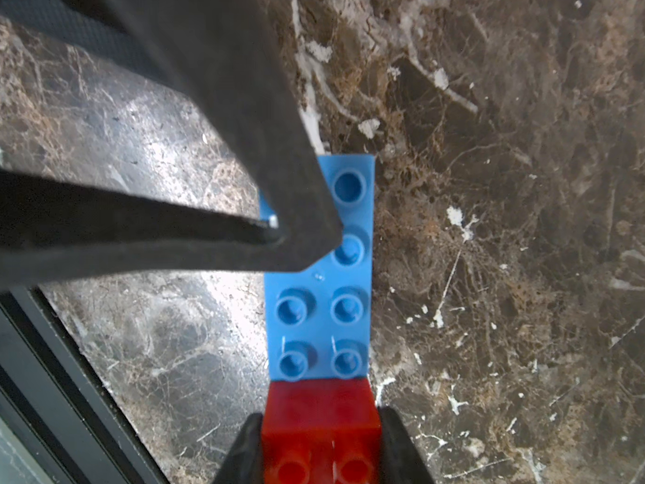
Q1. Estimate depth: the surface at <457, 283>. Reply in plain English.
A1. 177 mm or so.

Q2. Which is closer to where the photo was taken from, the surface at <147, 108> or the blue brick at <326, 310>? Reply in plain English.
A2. The blue brick at <326, 310> sits closer.

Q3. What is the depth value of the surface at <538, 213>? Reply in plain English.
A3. The surface at <538, 213> sits about 171 mm away.

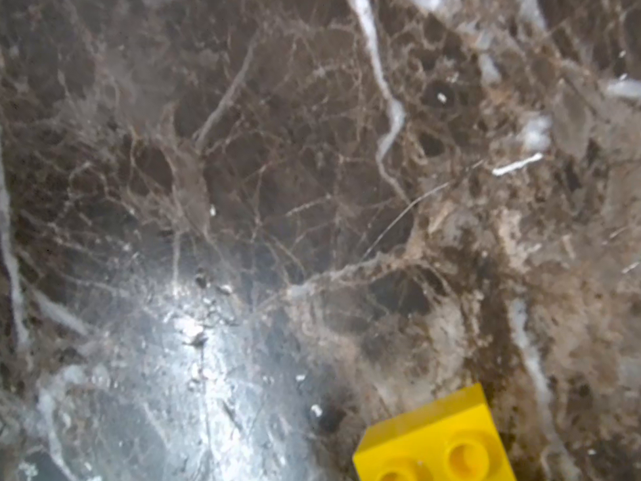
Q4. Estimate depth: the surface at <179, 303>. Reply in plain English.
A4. 132 mm or so.

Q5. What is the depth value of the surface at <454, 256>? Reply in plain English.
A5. The surface at <454, 256> sits about 110 mm away.

